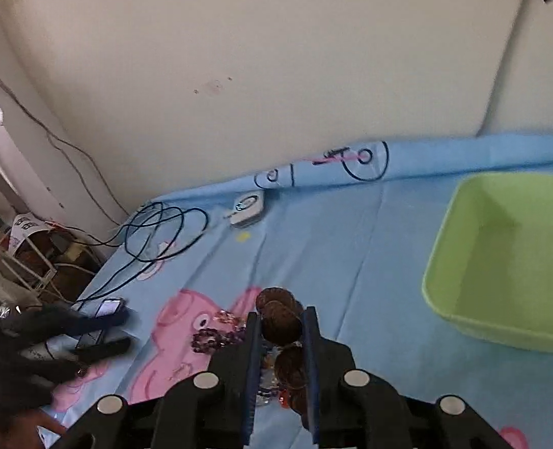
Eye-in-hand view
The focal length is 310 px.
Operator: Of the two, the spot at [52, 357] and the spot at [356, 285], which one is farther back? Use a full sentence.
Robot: Of the pair the spot at [52, 357] and the spot at [356, 285], the one farther out is the spot at [356, 285].
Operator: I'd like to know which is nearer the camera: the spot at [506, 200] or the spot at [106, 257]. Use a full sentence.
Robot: Measured from the camera, the closer of the spot at [506, 200] and the spot at [106, 257] is the spot at [506, 200].
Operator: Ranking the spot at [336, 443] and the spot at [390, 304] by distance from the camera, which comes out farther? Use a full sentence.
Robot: In terms of distance to the camera, between the spot at [336, 443] and the spot at [390, 304] the larger belongs to the spot at [390, 304].
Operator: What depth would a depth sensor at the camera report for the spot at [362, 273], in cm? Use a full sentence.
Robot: By my estimate, the spot at [362, 273] is 31.6 centimetres from the camera.
